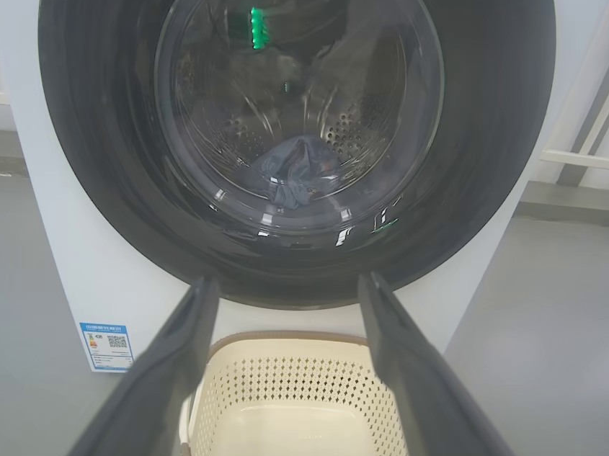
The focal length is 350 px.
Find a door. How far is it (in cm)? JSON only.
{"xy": [485, 150], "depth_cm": 36.2}
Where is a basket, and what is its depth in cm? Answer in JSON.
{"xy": [299, 390], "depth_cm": 58.0}
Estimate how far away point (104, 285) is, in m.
0.473
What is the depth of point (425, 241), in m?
0.418
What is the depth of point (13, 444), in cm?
47.8
